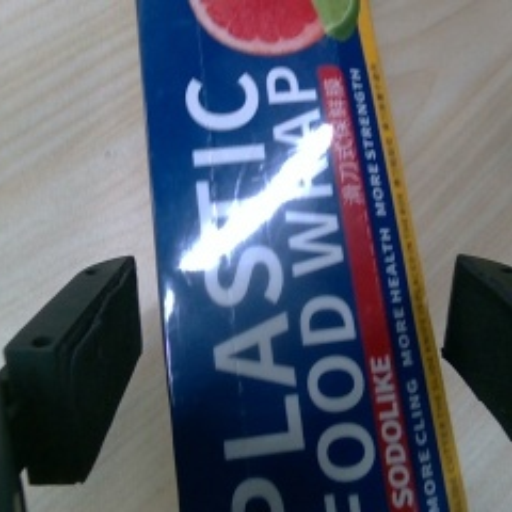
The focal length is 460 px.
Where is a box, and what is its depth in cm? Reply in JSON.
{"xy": [310, 421], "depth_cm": 8.0}
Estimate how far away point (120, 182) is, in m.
0.14
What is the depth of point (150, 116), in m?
0.09
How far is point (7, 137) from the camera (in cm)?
13.6
